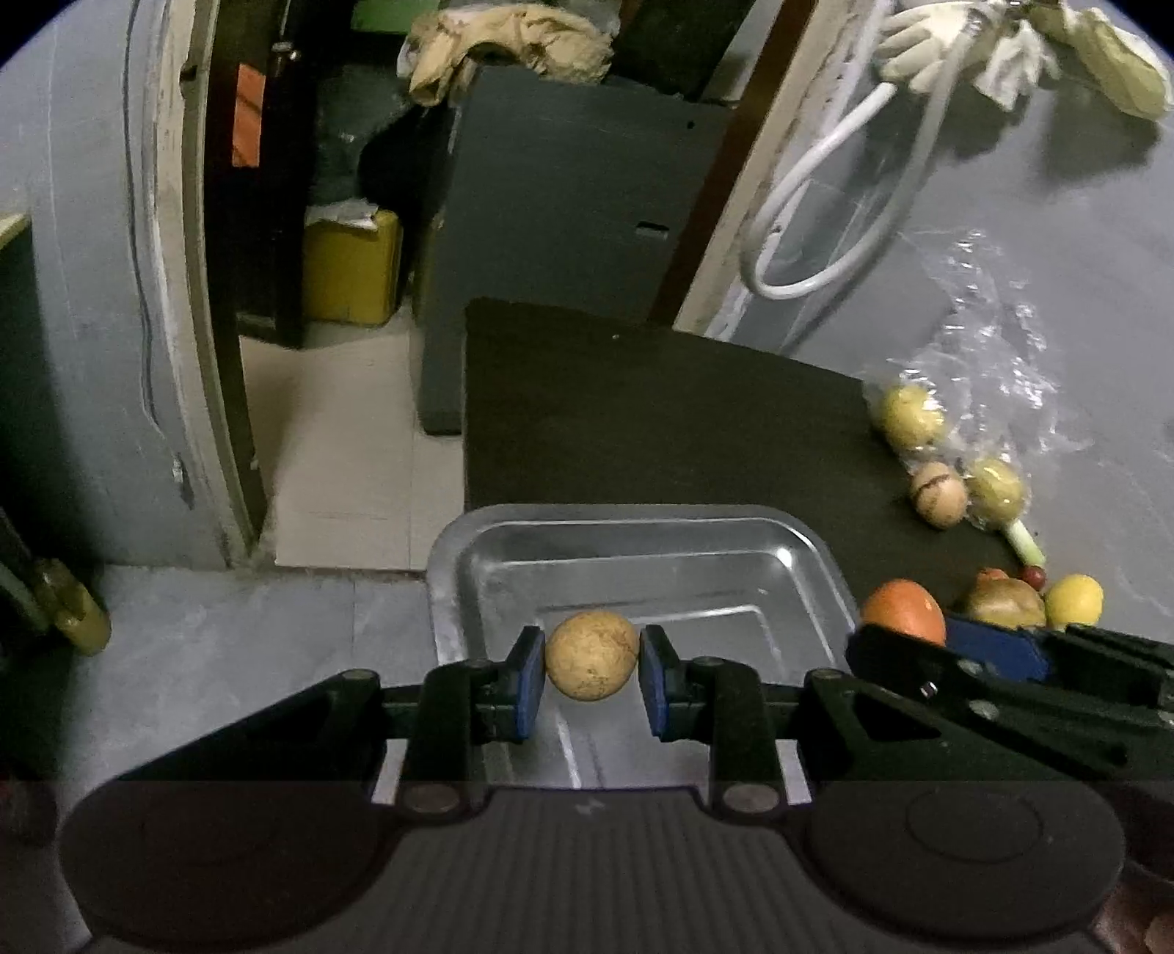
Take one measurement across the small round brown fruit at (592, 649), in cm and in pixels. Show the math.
Physical size ≈ 2.6 cm
Opposite edges: (592, 609), (592, 701)
Size in pixels = 701 − 609 = 92 px
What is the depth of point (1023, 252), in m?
0.368
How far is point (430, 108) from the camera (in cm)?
103.8
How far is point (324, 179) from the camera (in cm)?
112.8
